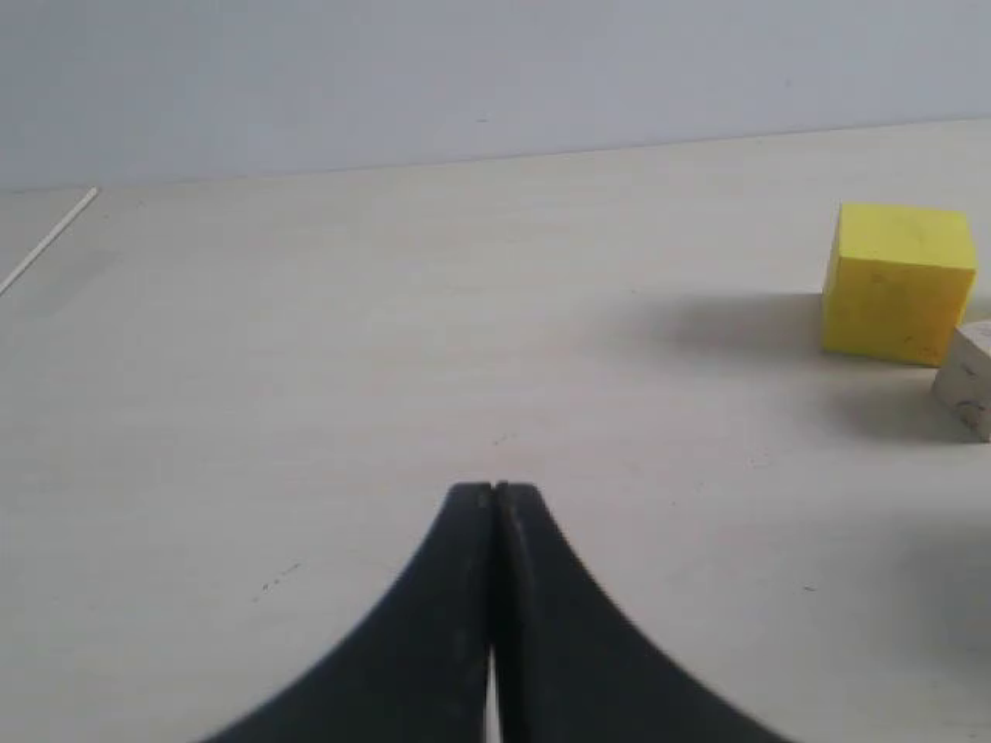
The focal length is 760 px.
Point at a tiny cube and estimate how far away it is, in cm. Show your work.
Location: (903, 262)
Edges: (888, 358), (910, 208)
Apparent size = √((910 − 888)² + (358 − 208)²) = 152 px
Real size ≈ 8.0 cm
Depth = focal length × real size ÷ apparent size = 760 × 8.0 ÷ 152 = 40.0 cm
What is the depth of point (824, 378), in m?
0.395
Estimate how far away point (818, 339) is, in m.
0.421
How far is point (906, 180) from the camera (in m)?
0.562
